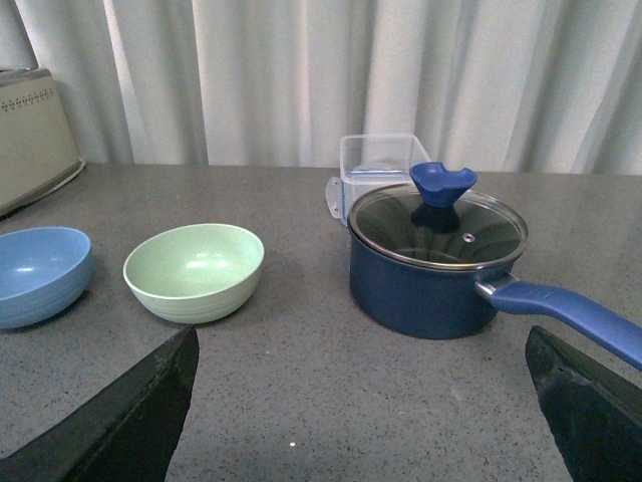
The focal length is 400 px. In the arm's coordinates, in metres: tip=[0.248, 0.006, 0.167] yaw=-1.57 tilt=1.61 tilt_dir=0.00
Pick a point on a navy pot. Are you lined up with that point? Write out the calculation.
Navy pot: at (437, 270)
Where the gripper would land if lowered straight down: below the image
Offset right in the image: about 0.082 m
Offset up in the image: about 0.198 m
Image right, in the arm's axes = (cos(yaw), sin(yaw)) = (cos(-1.57), sin(-1.57)) = (0.001, -1.000)
Image up, in the arm's axes = (-sin(yaw), cos(yaw)) = (1.000, 0.001)
Move = offset right * image right + offset up * image up = 0.082 * (0.001, -1.000) + 0.198 * (1.000, 0.001) = (0.198, -0.082) m
New position = tip + move = (0.248, 0.006) + (0.198, -0.082) = (0.446, -0.076) m
Distance to move = sqrt(0.198^2 + (-0.082)^2) = 0.214 m
Lined up (within 0.02 m)? 0.214 >= 0.02, so no
